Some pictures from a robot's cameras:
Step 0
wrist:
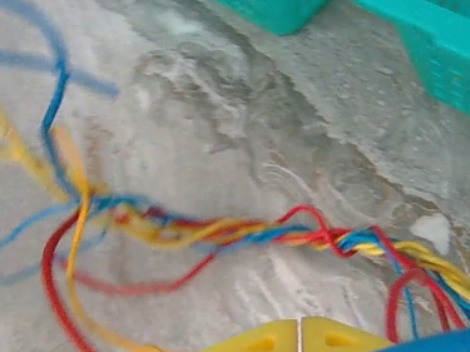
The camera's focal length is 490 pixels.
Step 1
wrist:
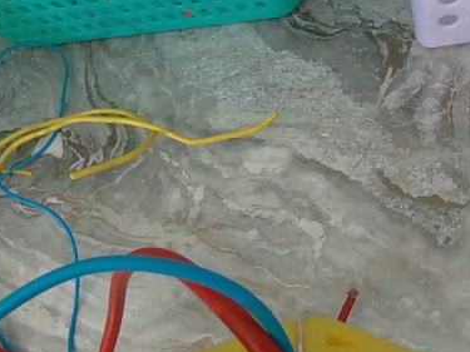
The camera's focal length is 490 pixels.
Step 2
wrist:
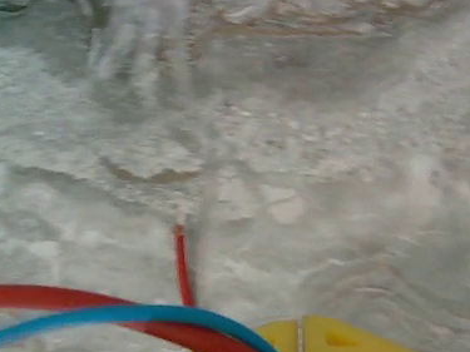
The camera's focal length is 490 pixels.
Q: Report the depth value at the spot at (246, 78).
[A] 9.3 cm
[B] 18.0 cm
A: B
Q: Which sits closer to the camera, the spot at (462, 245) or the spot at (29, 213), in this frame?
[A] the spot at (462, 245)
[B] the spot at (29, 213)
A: A
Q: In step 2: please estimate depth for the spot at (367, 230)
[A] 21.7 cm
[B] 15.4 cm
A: B
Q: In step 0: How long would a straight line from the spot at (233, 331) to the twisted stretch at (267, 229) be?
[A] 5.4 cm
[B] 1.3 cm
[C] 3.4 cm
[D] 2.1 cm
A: A
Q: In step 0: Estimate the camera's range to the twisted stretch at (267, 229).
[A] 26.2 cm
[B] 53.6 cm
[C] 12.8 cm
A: A
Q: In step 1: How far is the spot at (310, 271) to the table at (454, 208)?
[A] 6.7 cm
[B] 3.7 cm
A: A
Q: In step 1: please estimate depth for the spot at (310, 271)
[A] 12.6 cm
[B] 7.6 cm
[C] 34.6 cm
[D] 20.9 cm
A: D
